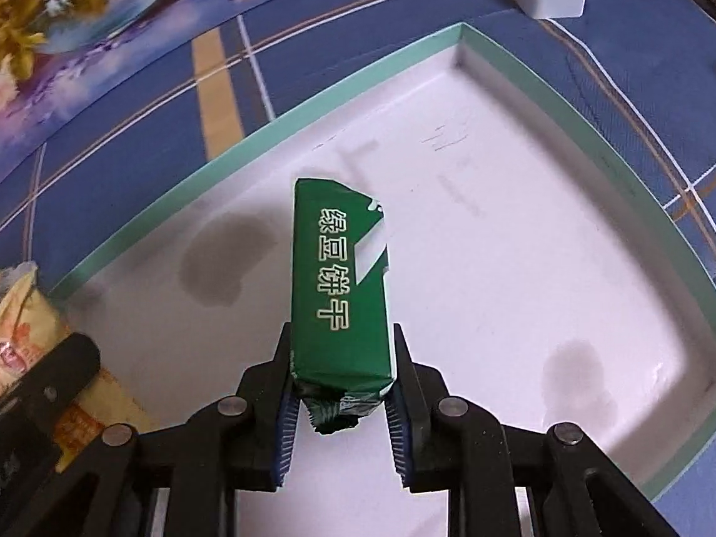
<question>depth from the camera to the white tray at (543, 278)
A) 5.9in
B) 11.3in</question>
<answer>A</answer>
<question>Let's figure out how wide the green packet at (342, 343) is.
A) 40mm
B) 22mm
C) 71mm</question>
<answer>B</answer>
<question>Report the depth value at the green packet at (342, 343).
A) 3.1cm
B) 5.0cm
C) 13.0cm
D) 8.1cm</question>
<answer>D</answer>
